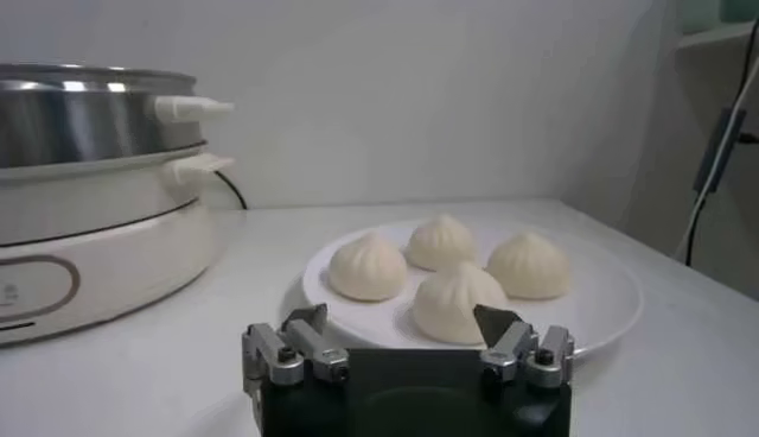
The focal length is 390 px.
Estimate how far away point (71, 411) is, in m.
0.260
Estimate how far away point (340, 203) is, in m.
0.734
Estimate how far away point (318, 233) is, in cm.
58.7
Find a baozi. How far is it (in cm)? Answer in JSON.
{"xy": [369, 267], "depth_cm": 35.9}
